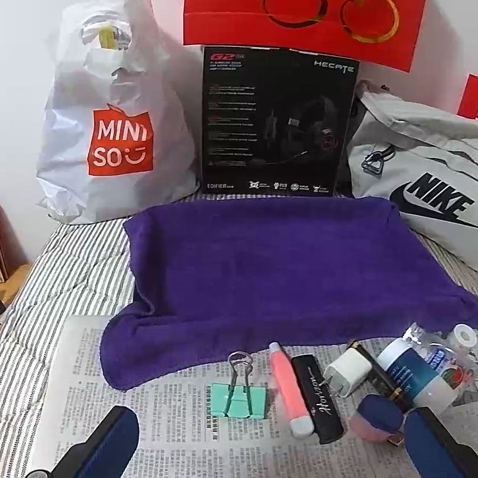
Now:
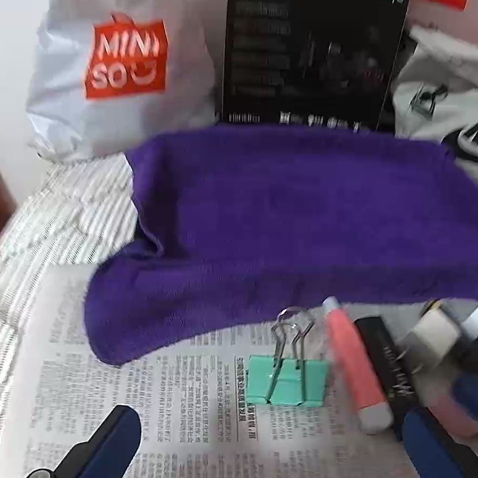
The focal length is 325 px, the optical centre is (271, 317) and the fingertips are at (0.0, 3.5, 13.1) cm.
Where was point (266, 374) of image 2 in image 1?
[224, 396]
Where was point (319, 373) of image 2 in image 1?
[260, 395]
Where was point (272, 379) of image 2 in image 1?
[228, 400]
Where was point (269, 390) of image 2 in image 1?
[226, 407]
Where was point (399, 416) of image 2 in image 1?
[323, 426]
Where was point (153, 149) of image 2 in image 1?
[145, 223]
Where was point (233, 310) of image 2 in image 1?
[205, 352]
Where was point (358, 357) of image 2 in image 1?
[291, 385]
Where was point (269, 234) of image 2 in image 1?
[234, 292]
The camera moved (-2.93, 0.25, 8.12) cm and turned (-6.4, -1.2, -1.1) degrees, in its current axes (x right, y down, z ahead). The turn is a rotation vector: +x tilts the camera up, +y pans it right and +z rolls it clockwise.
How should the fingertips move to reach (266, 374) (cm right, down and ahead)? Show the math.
In image 1: (224, 396)
Lens distortion: too large to triangulate
Estimated depth ~ 17.0 cm
Right of the camera = (x - centre x) * depth / focal length = (266 - 271) * 17.0 / 325 = -0.3 cm
Down from the camera = (y - centre y) * depth / focal length = (374 - 317) * 17.0 / 325 = 3.0 cm
From the fingertips = (right, down, depth) - fingertips = (-0.3, 3.0, 17.0) - (0.0, 3.5, 13.1) = (-0.3, -0.5, 3.9) cm
If I closed now, would that point be between the fingertips? no
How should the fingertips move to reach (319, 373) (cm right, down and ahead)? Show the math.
In image 1: (260, 395)
Lens distortion: small
Without the rotation = (260, 395) rotated by (6.4, 1.2, 1.1) degrees = (266, 357)
Disparity in x = 266 - 319 = -53 px
Pixels from centre = 266 - 271 = -5 px
Depth = (focal length * move right - pixels from centre * move ahead) / disparity = (325 * (-2.93) - (-5) * 8.12) / (-53) = (-952.25 - (-40.6)) / (-53) = -911.65 / (-53) = 17.2 cm
Right of the camera = (x - centre x) * depth / focal length = (319 - 271) * 17.2 / 325 = 2.5 cm
Down from the camera = (y - centre y) * depth / focal length = (373 - 317) * 17.2 / 325 = 3.0 cm
From the fingertips = (right, down, depth) - fingertips = (2.5, 3.0, 17.2) - (0.0, 3.5, 13.1) = (2.5, -0.5, 4.1) cm
If I closed now, would that point be between the fingertips? no
